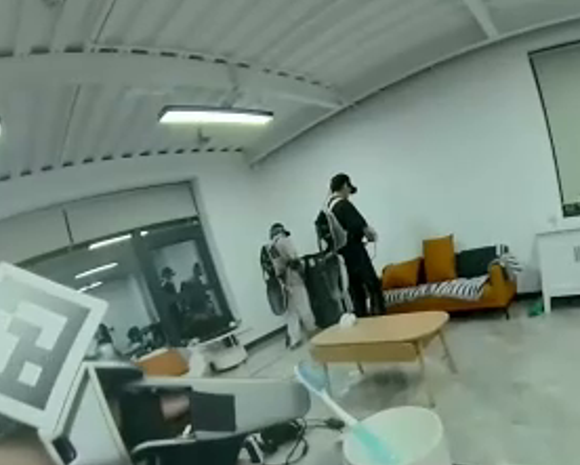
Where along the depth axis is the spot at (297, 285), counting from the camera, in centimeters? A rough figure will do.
Approximately 406cm.
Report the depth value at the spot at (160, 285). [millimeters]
It's roughly 4432mm from the lens.
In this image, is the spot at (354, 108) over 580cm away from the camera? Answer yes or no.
No.
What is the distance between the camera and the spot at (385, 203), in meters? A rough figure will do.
I'd say 3.98m.
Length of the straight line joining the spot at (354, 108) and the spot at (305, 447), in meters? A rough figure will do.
I get 3.92m.
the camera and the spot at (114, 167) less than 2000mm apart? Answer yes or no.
No.
